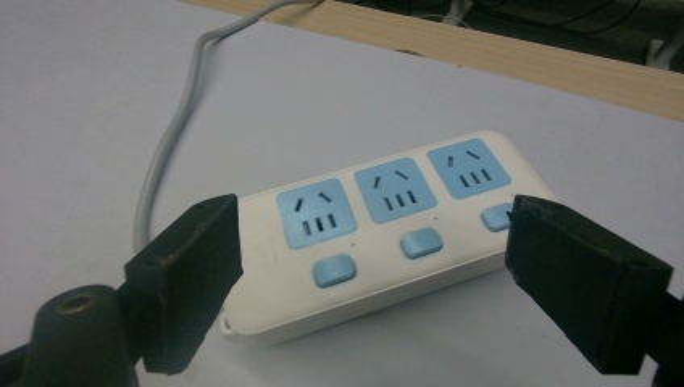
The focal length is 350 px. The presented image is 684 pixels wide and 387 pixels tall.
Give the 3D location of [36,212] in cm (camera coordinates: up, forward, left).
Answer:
(-1.2, 22.3, 19.6)

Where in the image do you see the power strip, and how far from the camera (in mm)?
(379, 242), 163 mm

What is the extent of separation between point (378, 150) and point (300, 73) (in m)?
0.11

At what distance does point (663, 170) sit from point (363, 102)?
0.644 feet

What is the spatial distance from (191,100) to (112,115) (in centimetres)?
6.4

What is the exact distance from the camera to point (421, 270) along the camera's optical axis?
15.6 cm

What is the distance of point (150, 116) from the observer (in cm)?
27.1

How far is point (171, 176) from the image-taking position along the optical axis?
0.23 m

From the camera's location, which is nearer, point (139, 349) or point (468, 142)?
point (139, 349)

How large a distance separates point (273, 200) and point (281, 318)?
2.36 inches

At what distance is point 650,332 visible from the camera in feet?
0.21

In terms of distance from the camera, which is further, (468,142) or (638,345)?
(468,142)

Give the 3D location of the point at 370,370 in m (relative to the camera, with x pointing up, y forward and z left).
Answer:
(-0.081, 0.160, -0.013)

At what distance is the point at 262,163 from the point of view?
0.24 m

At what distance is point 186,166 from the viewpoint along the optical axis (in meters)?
0.24

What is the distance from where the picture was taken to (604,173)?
0.22 m

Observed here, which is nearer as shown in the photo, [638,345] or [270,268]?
[638,345]

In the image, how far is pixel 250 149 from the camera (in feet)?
0.80
